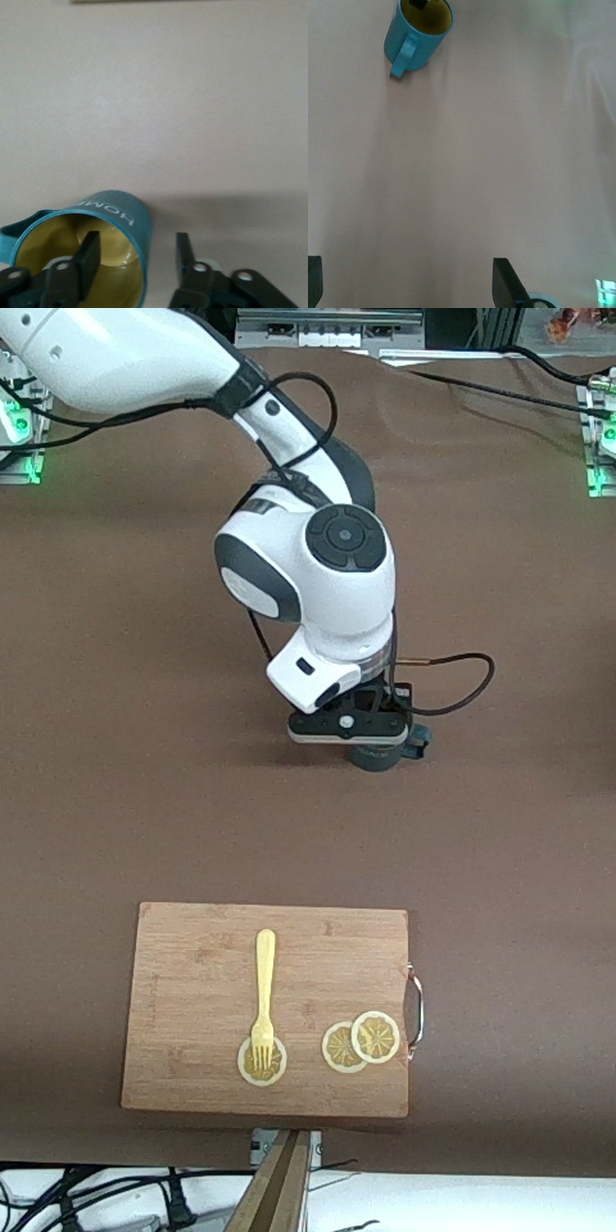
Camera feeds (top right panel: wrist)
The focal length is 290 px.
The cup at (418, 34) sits 31.3 centimeters from the gripper's fingertips.
